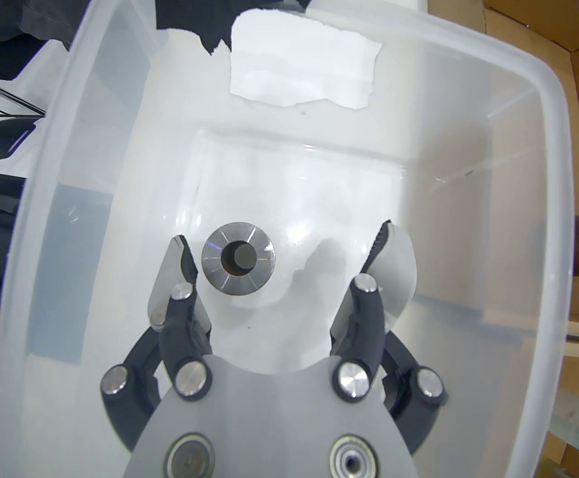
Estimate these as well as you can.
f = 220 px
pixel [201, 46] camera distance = 9.9 cm.
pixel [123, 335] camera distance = 15.0 cm.
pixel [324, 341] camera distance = 15.9 cm.
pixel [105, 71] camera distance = 7.7 cm.
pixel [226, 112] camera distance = 15.1 cm.
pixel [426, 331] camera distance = 13.1 cm.
